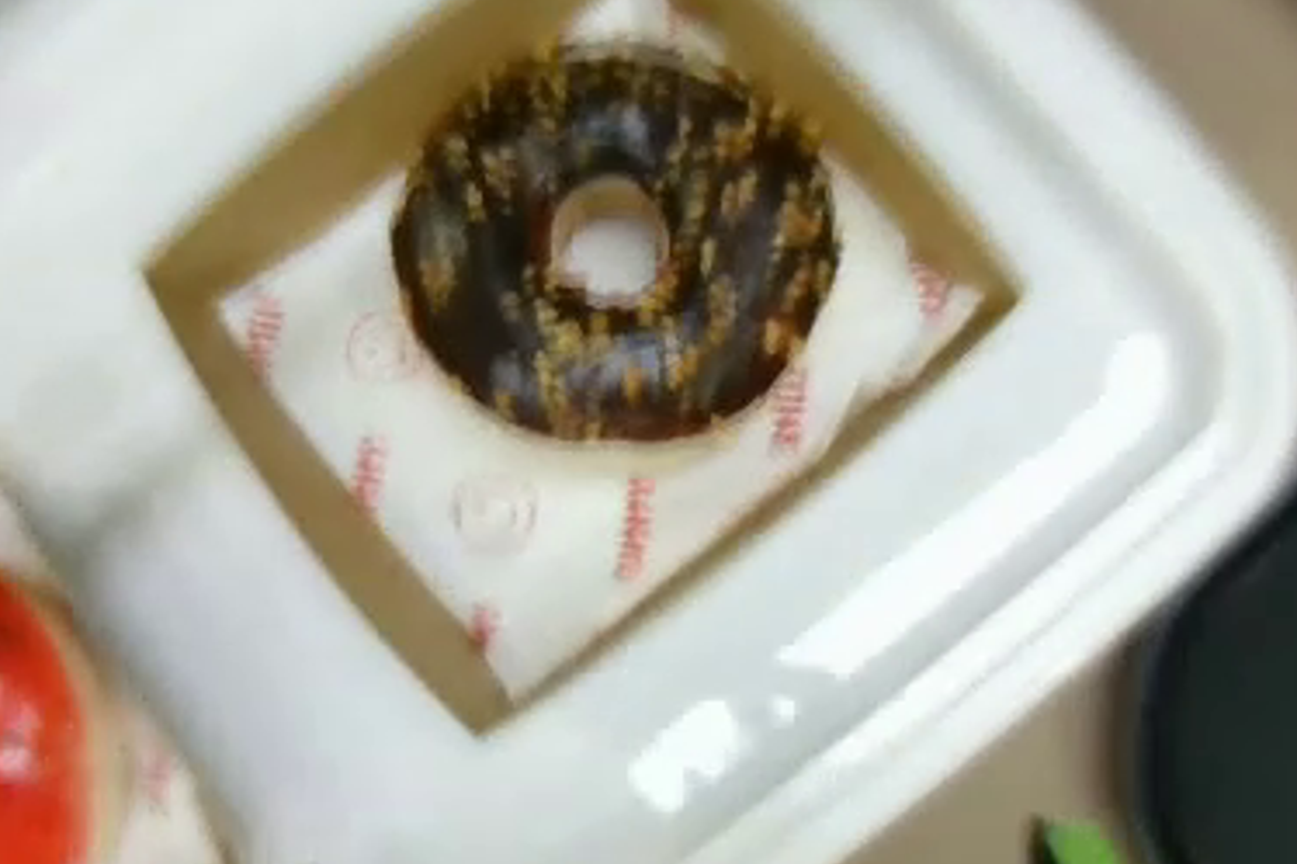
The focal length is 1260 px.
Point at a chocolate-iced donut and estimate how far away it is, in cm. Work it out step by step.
Pixel: (567, 133)
Endpoints: (393, 242), (837, 242)
Span in pixels = 837 - 393 = 444 px
Actual span: about 9.1 cm
Distance = focal length * actual span / span in pixels = 1260 * 9.1 / 444 = 25.8 cm
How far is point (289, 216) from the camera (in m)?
0.28
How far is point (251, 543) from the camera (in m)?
0.29
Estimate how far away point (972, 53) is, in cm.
26.2
